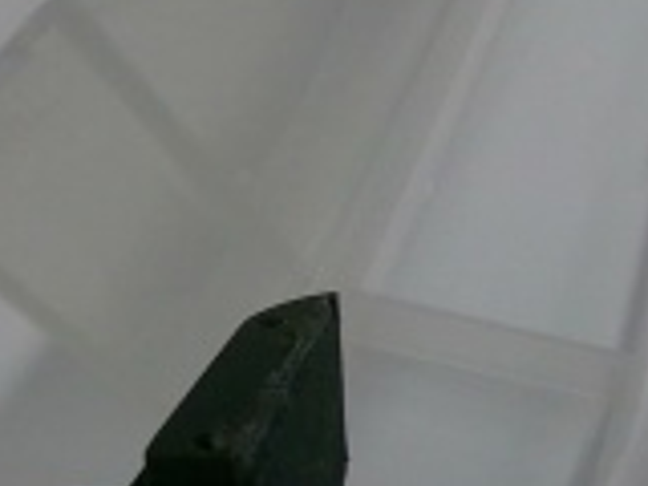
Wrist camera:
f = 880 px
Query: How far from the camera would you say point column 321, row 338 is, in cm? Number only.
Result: 9.3
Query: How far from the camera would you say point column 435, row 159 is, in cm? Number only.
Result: 23.5
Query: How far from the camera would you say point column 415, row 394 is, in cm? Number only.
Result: 19.3
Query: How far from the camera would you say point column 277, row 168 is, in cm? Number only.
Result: 20.1
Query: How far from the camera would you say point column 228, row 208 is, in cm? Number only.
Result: 18.7
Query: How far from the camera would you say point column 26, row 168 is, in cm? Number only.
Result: 15.0
